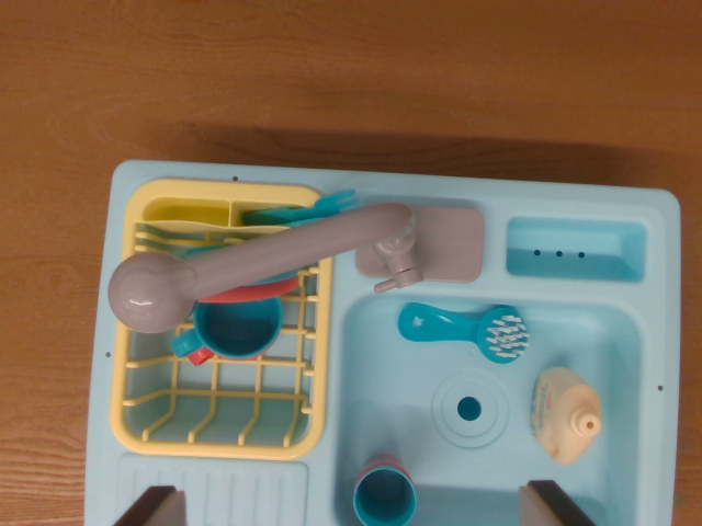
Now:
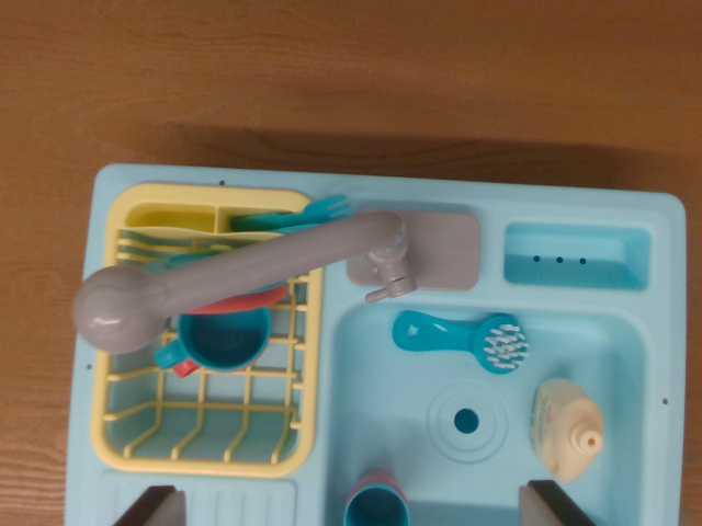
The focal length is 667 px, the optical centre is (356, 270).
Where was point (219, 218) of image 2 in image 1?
[233, 212]
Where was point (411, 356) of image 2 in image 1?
[417, 346]
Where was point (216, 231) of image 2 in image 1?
[230, 225]
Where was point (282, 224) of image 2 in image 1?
[293, 218]
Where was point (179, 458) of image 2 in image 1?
[195, 442]
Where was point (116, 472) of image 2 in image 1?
[135, 455]
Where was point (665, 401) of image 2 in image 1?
[660, 388]
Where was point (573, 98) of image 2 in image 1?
[571, 98]
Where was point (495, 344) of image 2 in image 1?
[497, 334]
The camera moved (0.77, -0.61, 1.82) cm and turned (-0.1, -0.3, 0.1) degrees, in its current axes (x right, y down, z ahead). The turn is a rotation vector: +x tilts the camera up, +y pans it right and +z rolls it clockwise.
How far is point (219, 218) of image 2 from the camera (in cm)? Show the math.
Same point in image 1: (233, 212)
Lens distortion: small
With the camera's turn undone = (233, 212) rotated by (0.1, 0.3, -0.1) degrees = (236, 211)
Shift in x = 236 - 219 = 17 px
Pixels from centre = 236 - 356 = -120 px
Depth = (focal length * move right - pixels from centre * move ahead) / shift = (667 * 0.77 - (-120) * 1.82) / 17 = (513.59 - (-218.4)) / 17 = 731.99 / 17 = 43.1 cm
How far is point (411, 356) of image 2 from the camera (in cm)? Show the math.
Same point in image 1: (417, 346)
Lens distortion: small
With the camera's turn undone = (417, 346) rotated by (0.1, 0.3, -0.1) degrees = (421, 345)
Shift in y = 345 - 356 = -11 px
Pixels from centre = 345 - 270 = 75 px
Depth = (focal length * move down - pixels from centre * move ahead) / shift = (667 * (-0.61) - 75 * 1.82) / (-11) = (-406.87 - 136.5) / (-11) = -543.37 / (-11) = 49.4 cm
